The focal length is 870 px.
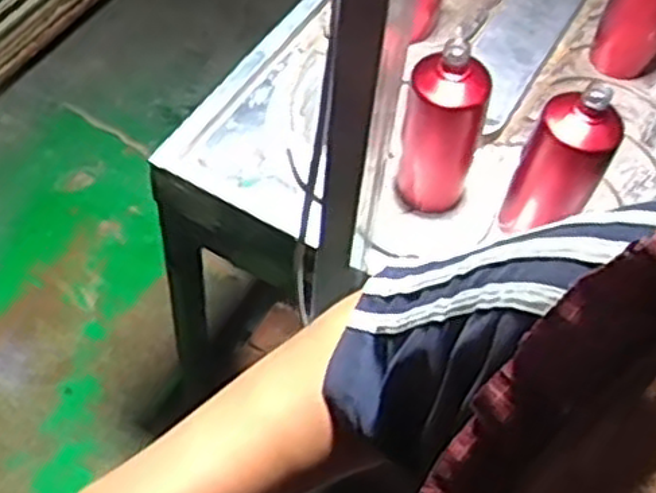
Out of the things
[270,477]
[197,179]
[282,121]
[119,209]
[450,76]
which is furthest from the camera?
[119,209]

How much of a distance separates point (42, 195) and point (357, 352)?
143.9 centimetres

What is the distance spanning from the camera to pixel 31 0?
178.4 centimetres

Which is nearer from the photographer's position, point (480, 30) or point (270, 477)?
point (270, 477)

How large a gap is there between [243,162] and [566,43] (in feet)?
1.539

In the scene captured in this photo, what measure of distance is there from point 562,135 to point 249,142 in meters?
0.358

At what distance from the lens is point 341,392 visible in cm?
42.9

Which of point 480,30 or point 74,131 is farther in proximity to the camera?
point 74,131

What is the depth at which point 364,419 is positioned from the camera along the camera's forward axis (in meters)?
0.418

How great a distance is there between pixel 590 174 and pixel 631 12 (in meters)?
0.319

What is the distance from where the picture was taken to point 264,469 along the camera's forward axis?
0.421 meters

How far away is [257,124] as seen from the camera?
40.30 inches

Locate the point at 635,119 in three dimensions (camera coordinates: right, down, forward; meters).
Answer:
(0.377, -0.156, 1.080)

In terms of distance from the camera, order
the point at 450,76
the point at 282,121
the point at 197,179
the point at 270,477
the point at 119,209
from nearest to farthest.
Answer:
the point at 270,477, the point at 450,76, the point at 197,179, the point at 282,121, the point at 119,209

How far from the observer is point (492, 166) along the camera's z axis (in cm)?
101.5

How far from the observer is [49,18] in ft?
5.996

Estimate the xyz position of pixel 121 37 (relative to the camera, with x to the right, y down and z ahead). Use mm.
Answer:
(-472, -480, 1998)

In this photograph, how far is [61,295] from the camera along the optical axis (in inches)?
63.55

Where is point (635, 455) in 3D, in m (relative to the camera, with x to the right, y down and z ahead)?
(0.083, 0.057, 0.238)

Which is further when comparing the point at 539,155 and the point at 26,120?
the point at 26,120

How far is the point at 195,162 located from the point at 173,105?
1002 millimetres

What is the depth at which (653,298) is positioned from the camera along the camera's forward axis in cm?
22.4

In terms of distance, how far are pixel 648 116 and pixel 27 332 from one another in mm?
1100
